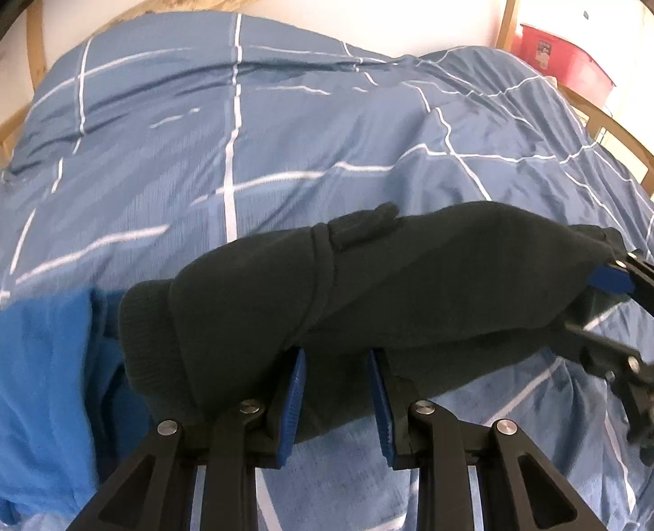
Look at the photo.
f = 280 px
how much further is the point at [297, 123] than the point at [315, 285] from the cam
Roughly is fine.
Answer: About 219 millimetres
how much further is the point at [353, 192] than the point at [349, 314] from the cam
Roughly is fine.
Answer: About 162 millimetres
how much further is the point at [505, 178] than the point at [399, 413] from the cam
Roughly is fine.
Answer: About 263 millimetres
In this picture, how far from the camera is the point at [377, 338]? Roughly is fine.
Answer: About 102 millimetres
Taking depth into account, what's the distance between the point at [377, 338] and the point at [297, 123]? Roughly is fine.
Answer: About 295 millimetres
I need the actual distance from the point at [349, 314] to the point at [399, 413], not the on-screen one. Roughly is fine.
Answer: About 39 millimetres
